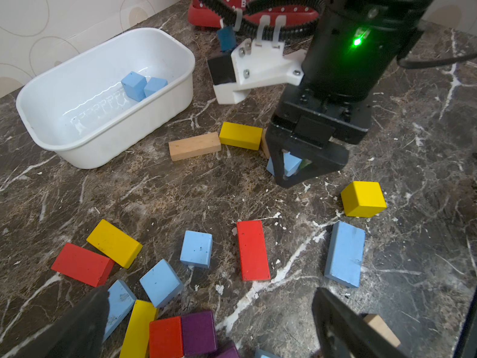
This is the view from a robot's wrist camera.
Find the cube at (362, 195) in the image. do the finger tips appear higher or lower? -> Lower
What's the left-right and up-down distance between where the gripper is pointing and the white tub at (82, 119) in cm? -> Left by 21.9 cm, up by 1.9 cm
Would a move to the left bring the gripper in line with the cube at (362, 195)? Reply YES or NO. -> NO
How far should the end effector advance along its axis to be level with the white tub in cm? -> 29.3 cm
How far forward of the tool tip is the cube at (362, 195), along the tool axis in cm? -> 13.8 cm
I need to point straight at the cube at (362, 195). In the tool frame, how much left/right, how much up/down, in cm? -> Right by 17.2 cm, down by 3.0 cm
